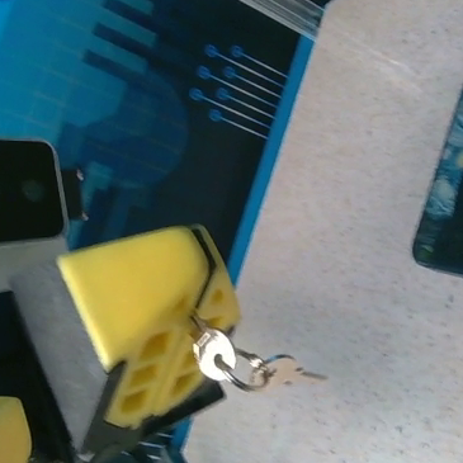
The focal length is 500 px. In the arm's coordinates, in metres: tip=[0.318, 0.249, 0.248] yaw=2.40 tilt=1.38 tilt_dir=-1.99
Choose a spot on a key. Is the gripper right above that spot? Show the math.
Key: at (215, 355)
Where the gripper would land: right of the image
Offset right in the image ≈ -0.041 m
Offset up in the image ≈ 0.036 m
Image right, in the arm's axes = (cos(yaw), sin(yaw)) = (cos(2.40), sin(2.40)) = (-0.737, 0.675)
Image up, in the arm's axes = (-sin(yaw), cos(yaw)) = (-0.675, -0.737)
Move = offset right · image right + offset up · image up = -0.041 · (-0.737, 0.675) + 0.036 · (-0.675, -0.737) = (0.006, -0.054) m
Target = tip + move = (0.318, 0.249) + (0.006, -0.054) = (0.324, 0.195) m
Length of the move = √(0.006² + (-0.054)²) = 0.054 m
Lined up (within 0.02 m)? 0.054 ≥ 0.02, so no
